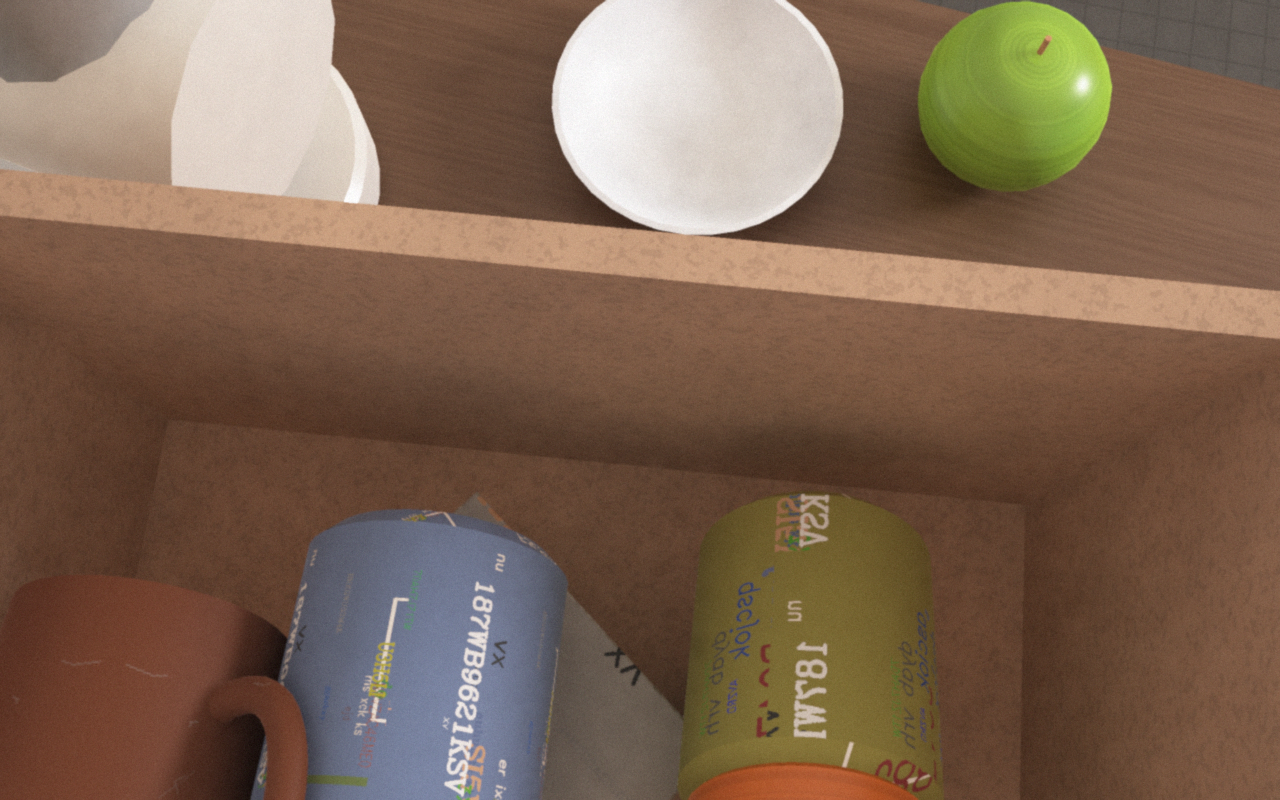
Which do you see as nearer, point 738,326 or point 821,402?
point 738,326

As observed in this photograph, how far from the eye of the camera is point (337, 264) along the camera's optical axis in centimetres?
30.2

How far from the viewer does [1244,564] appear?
308 mm

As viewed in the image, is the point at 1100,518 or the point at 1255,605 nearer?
the point at 1255,605

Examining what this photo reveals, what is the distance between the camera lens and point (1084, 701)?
16.08 inches

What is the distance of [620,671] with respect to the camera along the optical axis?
1.319 ft

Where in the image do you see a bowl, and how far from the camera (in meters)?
[697, 110], 0.540 meters

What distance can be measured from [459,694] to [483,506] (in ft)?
0.348

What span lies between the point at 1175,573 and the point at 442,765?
8.38 inches

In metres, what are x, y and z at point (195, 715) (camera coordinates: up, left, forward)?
(-0.084, 0.118, 0.322)

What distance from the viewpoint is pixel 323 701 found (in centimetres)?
31.7

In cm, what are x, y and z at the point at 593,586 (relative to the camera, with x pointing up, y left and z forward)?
(-7.5, 1.9, 48.6)

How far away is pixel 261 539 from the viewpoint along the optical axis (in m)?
0.490

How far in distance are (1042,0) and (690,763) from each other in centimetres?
117.0

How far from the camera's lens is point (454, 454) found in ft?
1.640

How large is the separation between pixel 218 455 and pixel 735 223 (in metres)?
0.234

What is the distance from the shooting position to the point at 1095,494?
41.7 centimetres

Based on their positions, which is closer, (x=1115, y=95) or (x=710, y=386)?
(x=710, y=386)
